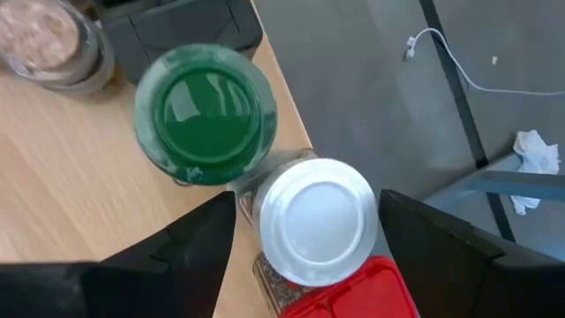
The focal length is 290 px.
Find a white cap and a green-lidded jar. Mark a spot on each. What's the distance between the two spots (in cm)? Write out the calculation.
White cap: at (319, 225), depth ≈ 10.2 cm
Green-lidded jar: at (205, 115), depth ≈ 8.8 cm
Gap across the image ≈ 5.2 cm
Depth gap = 10.2 - 8.8 = 1.4 cm
Distance = sqrt(gap across the image^2 + depth gap^2) = sqrt(5.2^2 + 1.4^2) = 5.4 cm
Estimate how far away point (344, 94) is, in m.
1.220
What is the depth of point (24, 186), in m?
0.168
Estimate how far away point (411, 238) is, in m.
0.086
